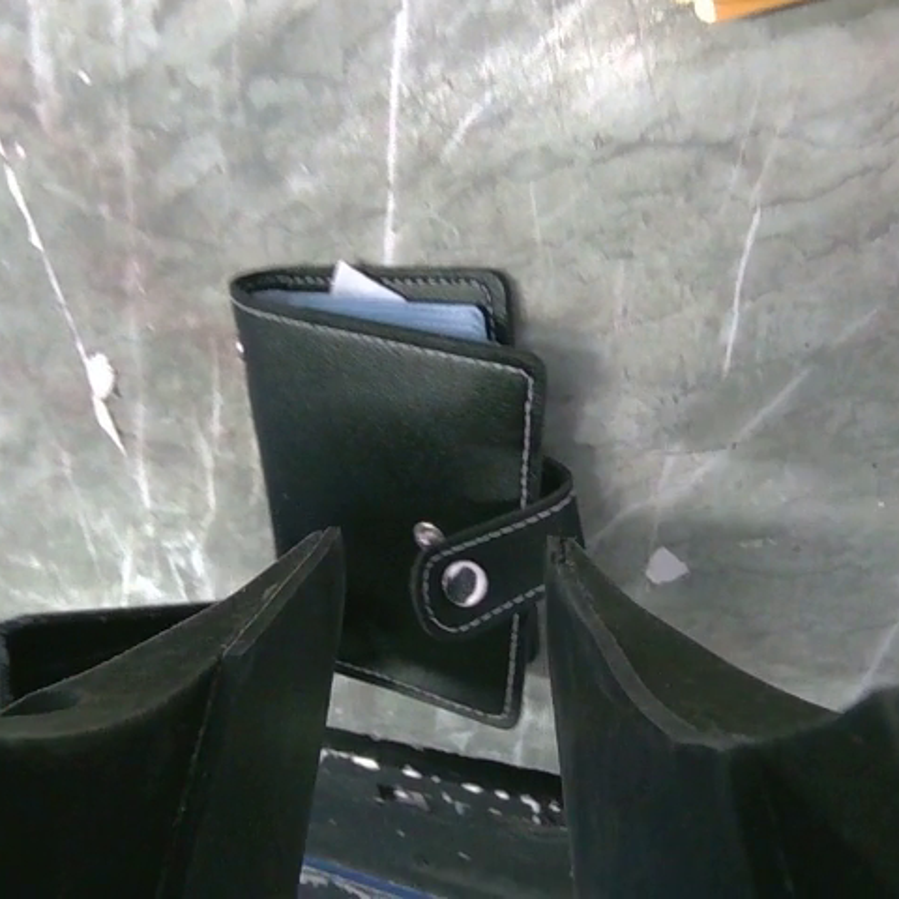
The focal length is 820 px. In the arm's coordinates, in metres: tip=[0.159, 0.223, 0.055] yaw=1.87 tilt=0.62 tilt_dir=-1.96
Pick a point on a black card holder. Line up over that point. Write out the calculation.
Black card holder: pixel (397, 411)
Spot straight below the gripper: (510, 476)
Offset right in the picture ≈ -0.027 m
Offset up in the picture ≈ 0.010 m
Picture right, in the arm's axes = (cos(yaw), sin(yaw)) = (cos(1.87), sin(1.87)) = (-0.295, 0.956)
Picture up, in the arm's axes = (-sin(yaw), cos(yaw)) = (-0.956, -0.295)
Move = offset right × picture right + offset up × picture up = -0.027 × (-0.295, 0.956) + 0.010 × (-0.956, -0.295) = (-0.002, -0.029) m
Target = tip + move = (0.159, 0.223) + (-0.002, -0.029) = (0.157, 0.194) m
Distance to move = √((-0.002)² + (-0.029)²) = 0.029 m
Lined up before the move (within 0.02 m)? 0.029 ≥ 0.02, so no
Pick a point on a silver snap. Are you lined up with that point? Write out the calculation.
Silver snap: pixel (463, 594)
Spot straight below the gripper: (510, 476)
Offset right in the picture ≈ -0.004 m
Offset up in the picture ≈ -0.023 m
Picture right, in the arm's axes = (cos(yaw), sin(yaw)) = (cos(1.87), sin(1.87)) = (-0.295, 0.956)
Picture up, in the arm's axes = (-sin(yaw), cos(yaw)) = (-0.956, -0.295)
Move = offset right × picture right + offset up × picture up = -0.004 × (-0.295, 0.956) + (-0.023) × (-0.956, -0.295) = (0.023, 0.003) m
Target = tip + move = (0.159, 0.223) + (0.023, 0.003) = (0.182, 0.226) m
Distance to move = √(0.023² + 0.003²) = 0.023 m
Lined up (within 0.02 m)? 0.023 ≥ 0.02, so no
